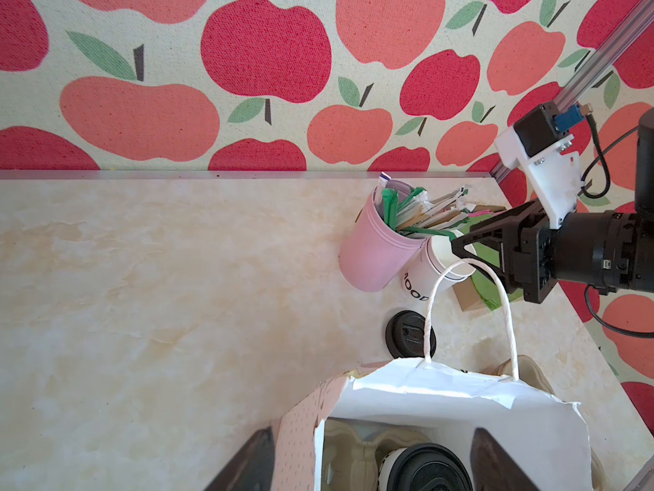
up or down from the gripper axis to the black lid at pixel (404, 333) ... down
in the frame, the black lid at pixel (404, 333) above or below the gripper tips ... above
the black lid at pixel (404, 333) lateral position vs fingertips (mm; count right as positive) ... 59
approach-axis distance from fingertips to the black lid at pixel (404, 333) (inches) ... 13.5
